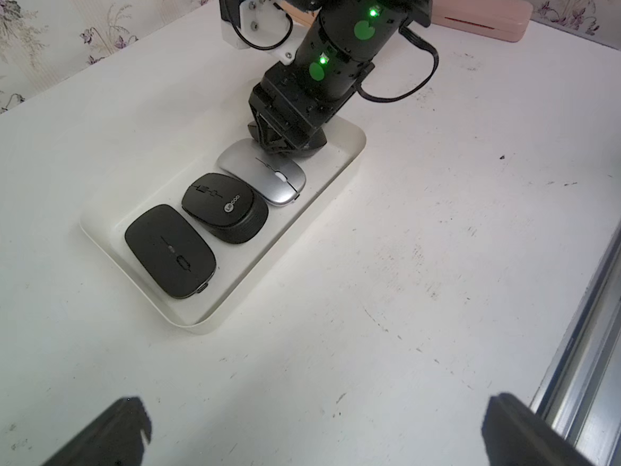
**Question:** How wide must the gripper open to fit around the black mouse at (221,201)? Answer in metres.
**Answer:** 0.060

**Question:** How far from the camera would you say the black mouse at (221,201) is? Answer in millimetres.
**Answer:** 371

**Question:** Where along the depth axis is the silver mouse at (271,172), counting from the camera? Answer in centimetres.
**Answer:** 41.5

